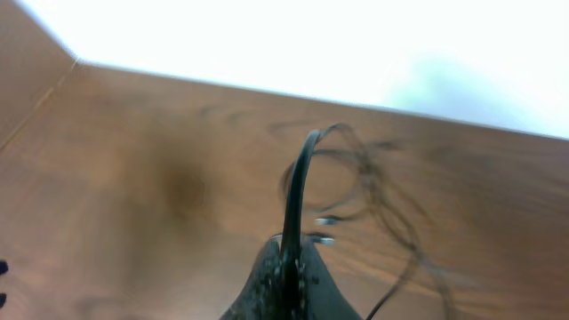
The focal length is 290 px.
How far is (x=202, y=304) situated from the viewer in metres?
0.510

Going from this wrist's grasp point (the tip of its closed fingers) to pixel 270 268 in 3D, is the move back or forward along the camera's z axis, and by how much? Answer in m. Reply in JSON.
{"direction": "back", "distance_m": 0.019}

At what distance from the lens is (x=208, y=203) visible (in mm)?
600

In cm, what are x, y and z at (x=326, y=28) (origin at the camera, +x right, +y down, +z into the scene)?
(7.8, -22.8, 50.3)

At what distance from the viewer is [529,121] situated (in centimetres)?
52.6

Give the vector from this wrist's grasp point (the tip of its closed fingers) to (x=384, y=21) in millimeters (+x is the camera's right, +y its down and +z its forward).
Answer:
(163, -252, 360)

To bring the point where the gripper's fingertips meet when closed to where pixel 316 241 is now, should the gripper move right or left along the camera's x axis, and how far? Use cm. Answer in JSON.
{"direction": "right", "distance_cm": 6.4}

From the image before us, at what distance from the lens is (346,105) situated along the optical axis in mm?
655

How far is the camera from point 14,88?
0.788m

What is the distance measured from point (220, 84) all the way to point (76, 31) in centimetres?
44.0

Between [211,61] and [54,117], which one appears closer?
[211,61]

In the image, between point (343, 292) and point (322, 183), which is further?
point (322, 183)

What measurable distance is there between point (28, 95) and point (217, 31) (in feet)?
2.095

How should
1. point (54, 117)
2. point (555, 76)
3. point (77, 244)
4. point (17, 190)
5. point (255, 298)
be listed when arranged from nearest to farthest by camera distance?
point (255, 298), point (555, 76), point (77, 244), point (17, 190), point (54, 117)

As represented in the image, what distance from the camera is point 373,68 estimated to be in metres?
0.545

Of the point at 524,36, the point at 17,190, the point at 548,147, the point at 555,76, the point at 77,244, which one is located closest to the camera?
the point at 524,36

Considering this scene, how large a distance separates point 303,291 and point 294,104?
2.088 feet

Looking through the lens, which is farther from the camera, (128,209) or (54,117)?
(54,117)

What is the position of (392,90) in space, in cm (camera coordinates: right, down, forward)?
(22.2, -13.7, 57.7)

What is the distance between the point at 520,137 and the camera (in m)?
0.553

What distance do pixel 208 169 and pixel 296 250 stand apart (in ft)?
1.890

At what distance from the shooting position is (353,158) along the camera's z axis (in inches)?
23.29

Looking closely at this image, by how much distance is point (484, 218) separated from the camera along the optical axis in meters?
0.498

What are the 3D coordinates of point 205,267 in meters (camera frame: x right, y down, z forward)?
(-0.143, 0.204, 0.540)

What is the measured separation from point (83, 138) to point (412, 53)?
2.606 feet

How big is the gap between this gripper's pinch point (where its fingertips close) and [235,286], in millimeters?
471

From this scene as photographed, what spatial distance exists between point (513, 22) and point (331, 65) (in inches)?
11.25
